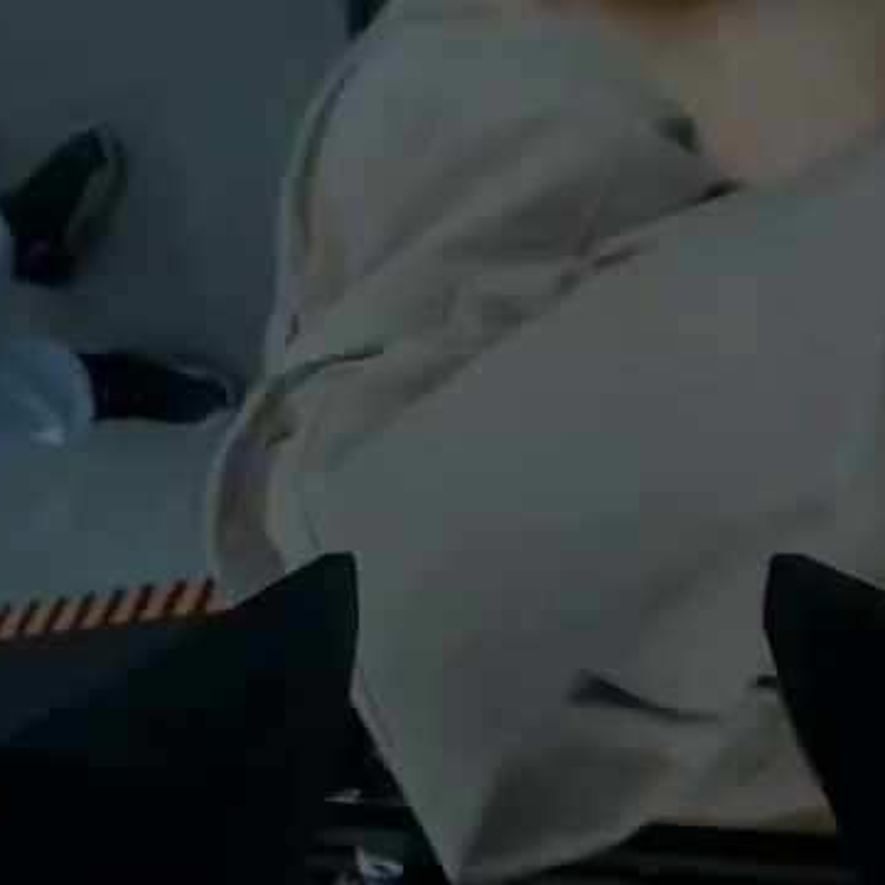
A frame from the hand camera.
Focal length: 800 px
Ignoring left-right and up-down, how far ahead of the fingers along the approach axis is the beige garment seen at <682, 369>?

1.1 inches

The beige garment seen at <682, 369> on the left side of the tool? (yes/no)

no

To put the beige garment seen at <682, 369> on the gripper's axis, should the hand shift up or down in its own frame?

up

